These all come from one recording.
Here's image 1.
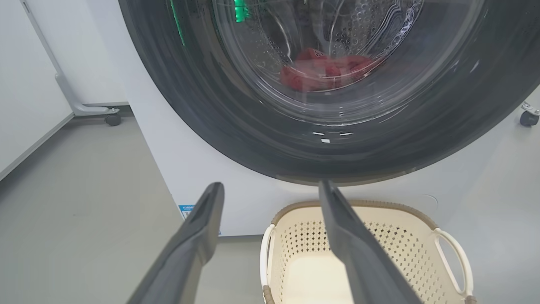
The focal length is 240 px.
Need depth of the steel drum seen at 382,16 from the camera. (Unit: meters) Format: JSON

{"answer_m": 0.316}

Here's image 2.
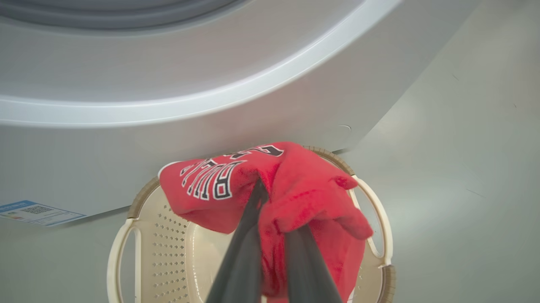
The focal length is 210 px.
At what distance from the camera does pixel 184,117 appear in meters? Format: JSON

{"answer_m": 0.187}

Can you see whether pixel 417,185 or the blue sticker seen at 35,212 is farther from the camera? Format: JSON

{"answer": "pixel 417,185"}

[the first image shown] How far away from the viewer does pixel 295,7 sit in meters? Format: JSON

{"answer_m": 0.313}

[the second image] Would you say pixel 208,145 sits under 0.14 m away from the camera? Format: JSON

{"answer": false}

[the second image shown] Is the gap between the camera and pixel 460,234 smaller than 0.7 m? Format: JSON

{"answer": true}

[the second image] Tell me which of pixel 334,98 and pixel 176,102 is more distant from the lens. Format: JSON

{"answer": "pixel 334,98"}

